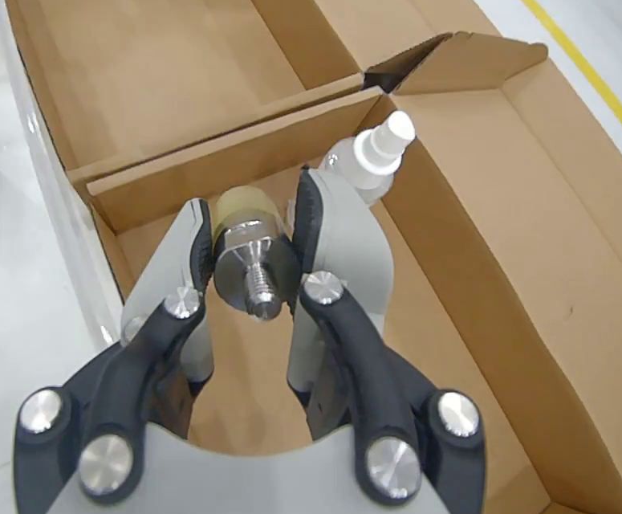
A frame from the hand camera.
What's the camera's distance to the spot at pixel column 540, row 193, in cm? Roughly is fine.
approx. 35 cm
Length of the straight line joining the spot at pixel column 576, row 373 and the spot at pixel column 502, row 44, in cm? Roughly is fine.
approx. 25 cm
the camera and the spot at pixel column 576, row 373 less than 10 cm apart? Yes or no?
no
Determine the distance from the spot at pixel column 546, row 462 to the spot at pixel column 244, row 54. (in cm) Roughly is fine.
approx. 40 cm
Give me the depth of the spot at pixel column 422, row 197. (in cm) Roughly is fine.
approx. 29 cm
how far is the spot at pixel column 540, row 193 from the spot at pixel column 538, row 213 in real life
(in cm) Roughly is fine.
approx. 3 cm
How far is the spot at pixel column 502, row 44 from where the picture was taken, in cm? Roughly is fine.
approx. 31 cm
